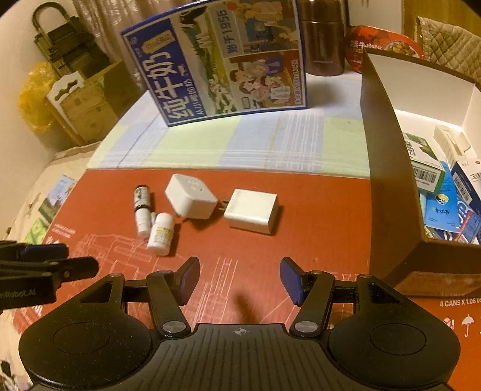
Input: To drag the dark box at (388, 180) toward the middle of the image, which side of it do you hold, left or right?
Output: Left
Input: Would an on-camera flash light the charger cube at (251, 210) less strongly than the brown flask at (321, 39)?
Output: No
